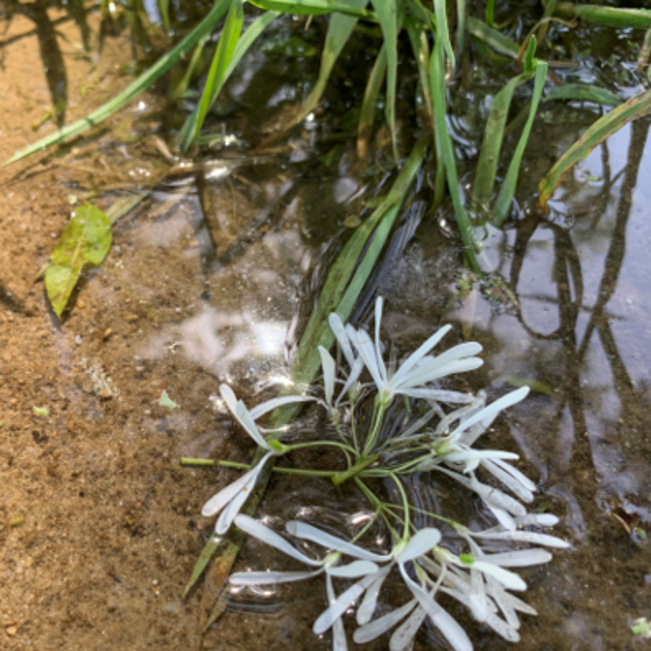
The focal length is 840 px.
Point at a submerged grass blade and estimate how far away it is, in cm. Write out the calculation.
Pixel: (449, 155)
Opposite edges: (436, 36), (470, 268)
Size in pixels = √((470 − 436)² + (268 − 36)²) = 234 px
Real size ≈ 8.6 cm
Distance from the camera = focal length × real size ÷ size in pixels = 840 × 8.6 ÷ 234 = 30.9 cm
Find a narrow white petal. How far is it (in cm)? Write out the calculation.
Pixel: (332, 541)
Opposite edges: (286, 525), (387, 561)
Size in pixels = √((387 − 286)² + (561 − 525)²) = 107 px
Real size ≈ 3.0 cm
Distance from the camera = focal length × real size ÷ size in pixels = 840 × 3.0 ÷ 107 = 23.6 cm
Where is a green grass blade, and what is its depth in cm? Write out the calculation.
Pixel: (352, 272)
Opposite edges: (273, 423), (424, 140)
Size in pixels = √((424 − 273)² + (423 − 140)²) = 321 px
Real size ≈ 11.5 cm
Distance from the camera = focal length × real size ÷ size in pixels = 840 × 11.5 ÷ 321 = 30.1 cm
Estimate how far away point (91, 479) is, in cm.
27.3
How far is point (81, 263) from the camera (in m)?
0.315
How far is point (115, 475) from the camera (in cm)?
27.3
